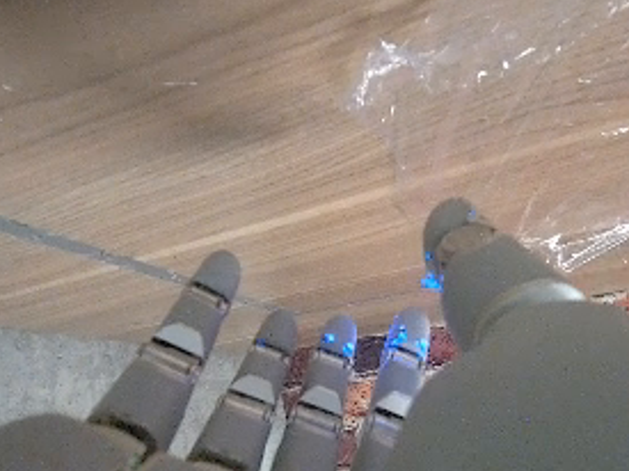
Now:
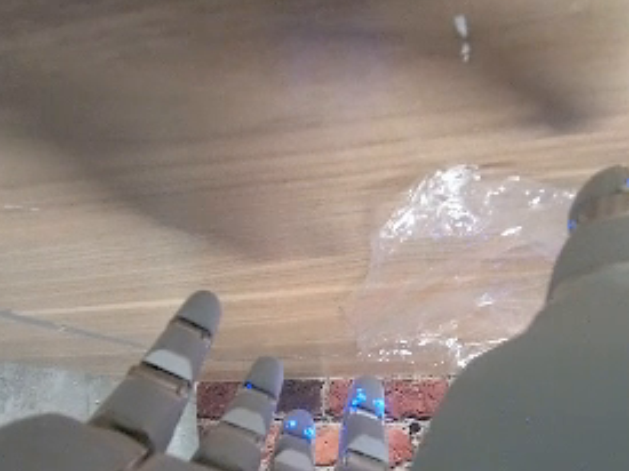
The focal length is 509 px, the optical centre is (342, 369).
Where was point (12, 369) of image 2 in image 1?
[115, 347]
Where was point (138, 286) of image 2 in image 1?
[258, 198]
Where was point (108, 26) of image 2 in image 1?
out of view
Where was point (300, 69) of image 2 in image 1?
out of view
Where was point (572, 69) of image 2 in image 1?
out of view
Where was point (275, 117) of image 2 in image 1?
out of view
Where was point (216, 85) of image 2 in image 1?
out of view
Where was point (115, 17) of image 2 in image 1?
out of view
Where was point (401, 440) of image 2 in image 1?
hidden
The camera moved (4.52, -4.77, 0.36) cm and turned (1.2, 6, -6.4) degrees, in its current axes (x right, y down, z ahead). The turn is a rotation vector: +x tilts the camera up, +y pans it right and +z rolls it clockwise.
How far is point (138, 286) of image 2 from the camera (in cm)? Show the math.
Same point in image 1: (258, 198)
Lens distortion: small, but non-square pixels can throw off triangulation
Depth ~ 28.1 cm
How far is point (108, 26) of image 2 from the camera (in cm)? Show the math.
Same point in image 1: out of view, so can't triangulate
Depth ~ 9.9 cm
